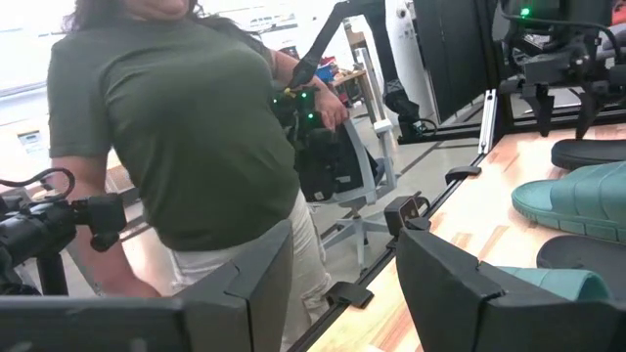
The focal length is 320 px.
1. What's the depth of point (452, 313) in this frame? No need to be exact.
7 cm.
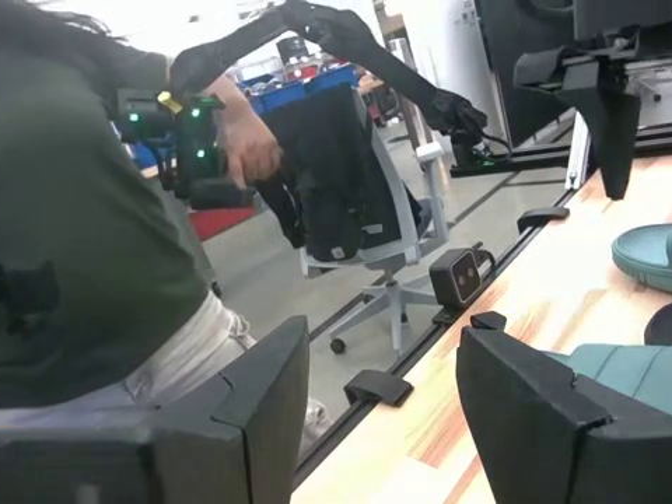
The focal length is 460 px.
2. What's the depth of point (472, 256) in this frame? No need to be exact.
47 cm.
